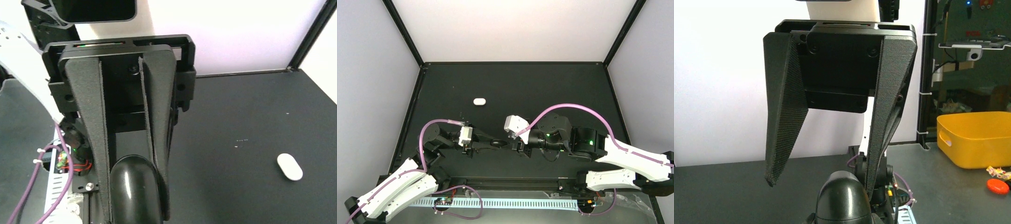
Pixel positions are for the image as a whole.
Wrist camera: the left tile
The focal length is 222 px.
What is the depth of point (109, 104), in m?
0.149
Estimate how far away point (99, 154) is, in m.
0.121
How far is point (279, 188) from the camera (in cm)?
49.3
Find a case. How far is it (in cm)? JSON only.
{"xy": [135, 194], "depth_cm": 10.3}
